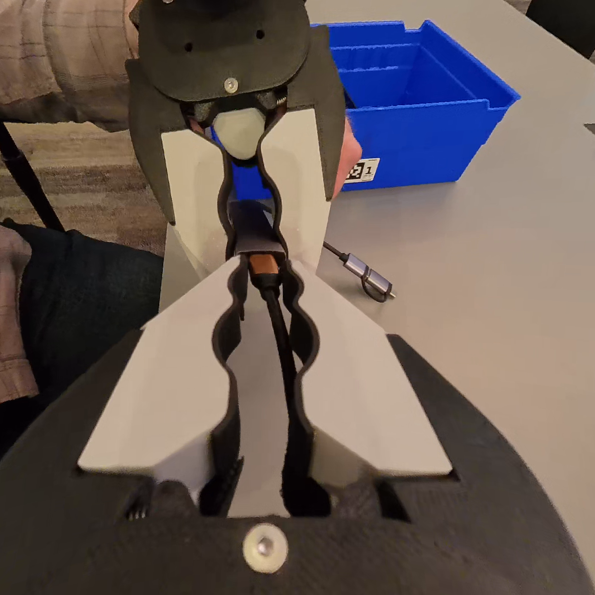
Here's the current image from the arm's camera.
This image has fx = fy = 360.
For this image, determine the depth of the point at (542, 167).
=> 0.488 metres.
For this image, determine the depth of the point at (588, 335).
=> 0.337 metres.
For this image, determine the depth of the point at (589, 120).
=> 0.573 metres.
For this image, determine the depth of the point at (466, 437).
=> 0.072 metres.
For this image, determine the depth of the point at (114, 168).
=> 1.520 metres.
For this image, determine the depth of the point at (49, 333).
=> 0.310 metres.
